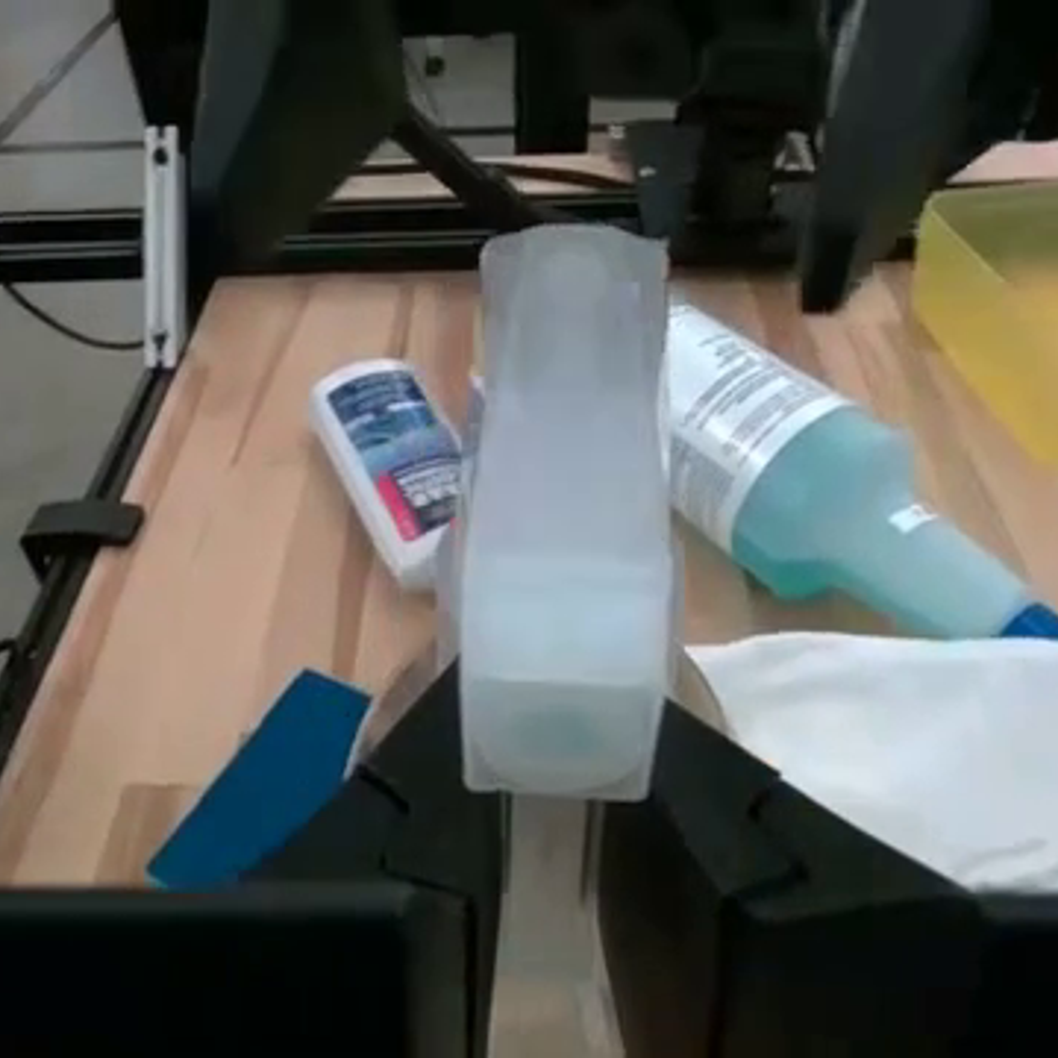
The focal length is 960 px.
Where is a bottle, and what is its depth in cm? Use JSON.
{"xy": [792, 468], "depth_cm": 39.8}
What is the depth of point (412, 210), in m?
0.693
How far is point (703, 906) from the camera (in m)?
0.064
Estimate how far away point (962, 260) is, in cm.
53.6
